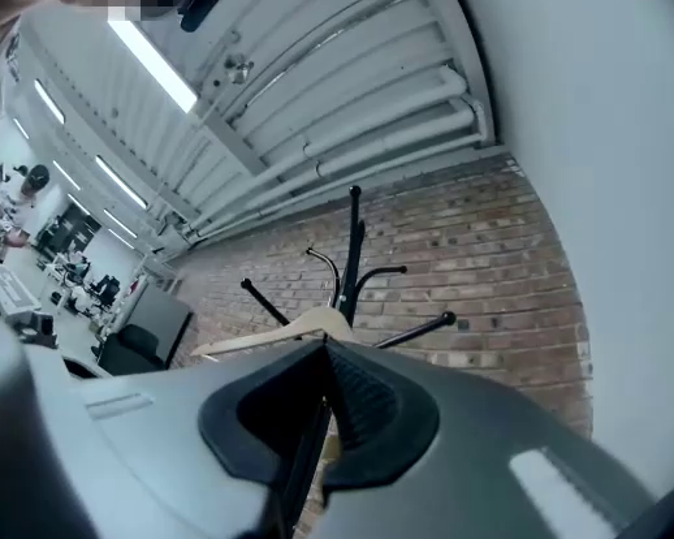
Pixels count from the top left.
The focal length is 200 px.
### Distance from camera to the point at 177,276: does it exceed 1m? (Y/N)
Y

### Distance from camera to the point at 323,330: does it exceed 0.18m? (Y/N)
Y

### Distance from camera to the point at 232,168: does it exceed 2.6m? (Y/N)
N

